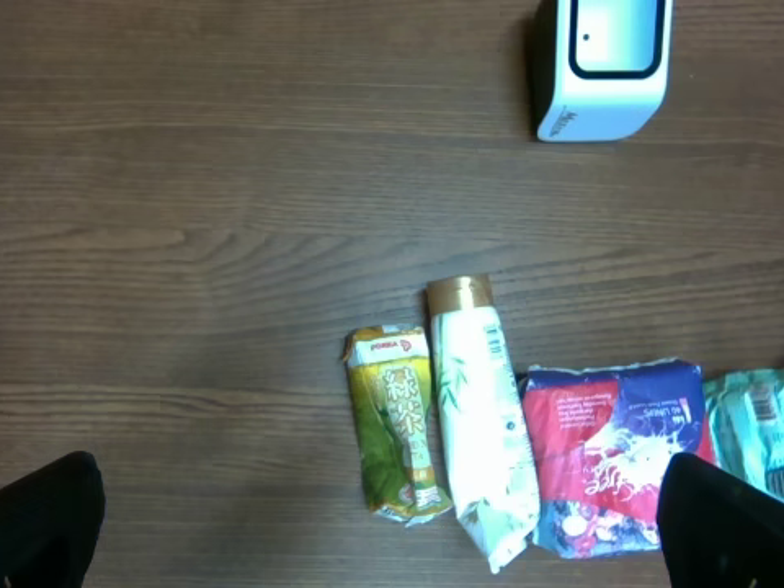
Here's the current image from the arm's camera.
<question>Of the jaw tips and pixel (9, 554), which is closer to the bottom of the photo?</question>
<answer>Pixel (9, 554) is closer to the bottom edge than the jaw tips.</answer>
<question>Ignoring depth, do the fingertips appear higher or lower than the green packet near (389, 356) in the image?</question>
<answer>In the image, the fingertips appear lower than the green packet near (389, 356).</answer>
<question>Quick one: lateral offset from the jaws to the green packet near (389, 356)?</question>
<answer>From here, 1.3 cm right.</answer>
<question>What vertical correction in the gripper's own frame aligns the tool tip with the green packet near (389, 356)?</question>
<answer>Go 13.0 cm down.</answer>
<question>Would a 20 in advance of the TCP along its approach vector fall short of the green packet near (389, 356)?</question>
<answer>no</answer>
